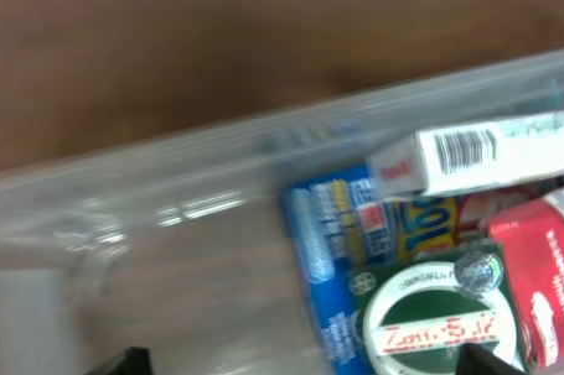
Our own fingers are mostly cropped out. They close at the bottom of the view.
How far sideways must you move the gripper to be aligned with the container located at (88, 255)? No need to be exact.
My estimate is 10 centimeters left.
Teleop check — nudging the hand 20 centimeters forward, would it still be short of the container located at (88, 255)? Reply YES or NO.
NO.
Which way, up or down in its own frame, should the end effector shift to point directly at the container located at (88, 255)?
Go down.
